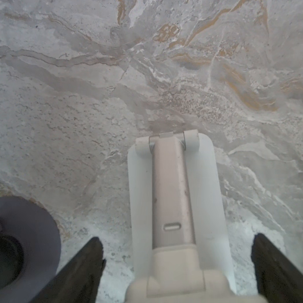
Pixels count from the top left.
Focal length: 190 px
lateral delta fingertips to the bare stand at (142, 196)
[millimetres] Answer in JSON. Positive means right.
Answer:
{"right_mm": -25}
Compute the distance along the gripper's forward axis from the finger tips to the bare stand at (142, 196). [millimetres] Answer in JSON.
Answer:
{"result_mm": 53}
